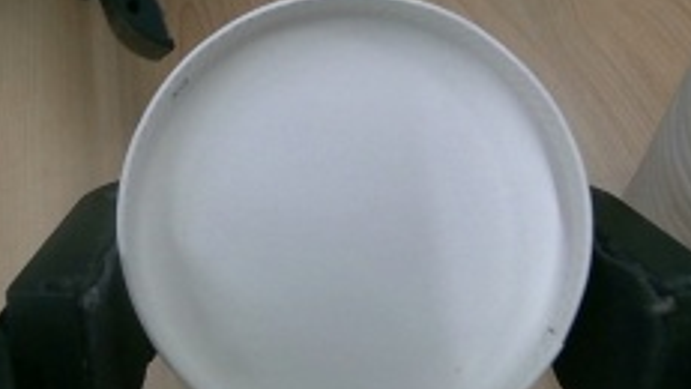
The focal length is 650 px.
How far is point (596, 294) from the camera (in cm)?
8.0
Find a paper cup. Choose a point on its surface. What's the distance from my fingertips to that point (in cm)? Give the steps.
Where the fingertips would meet: at (340, 226), depth ≈ 11.2 cm
Paper cup: at (354, 204), depth ≈ 7.9 cm
Forward = object depth − fingertip depth = 7.9 − 11.2 = -3.3 cm
Right of the fingertips ≈ -0.1 cm
Down from the fingertips ≈ -0.4 cm
Total distance = √(forward² + right² + down²) = √((-3.3)² + (-0.1)² + (-0.4)²) = 3.3 cm
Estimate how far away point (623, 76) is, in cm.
22.8
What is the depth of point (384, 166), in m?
0.080
